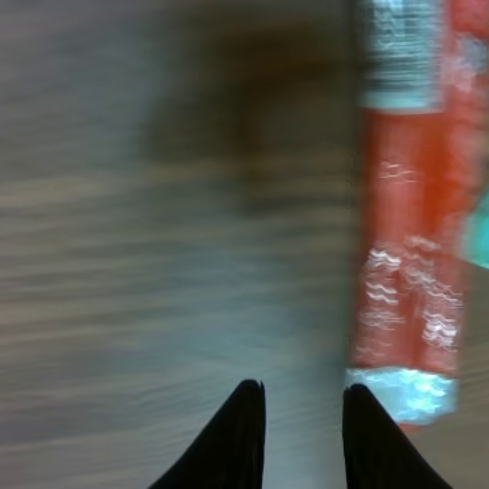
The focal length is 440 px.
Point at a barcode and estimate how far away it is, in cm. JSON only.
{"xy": [410, 42], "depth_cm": 10.7}
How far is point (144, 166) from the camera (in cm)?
11.3
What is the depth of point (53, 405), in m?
0.144
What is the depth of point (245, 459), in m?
0.072
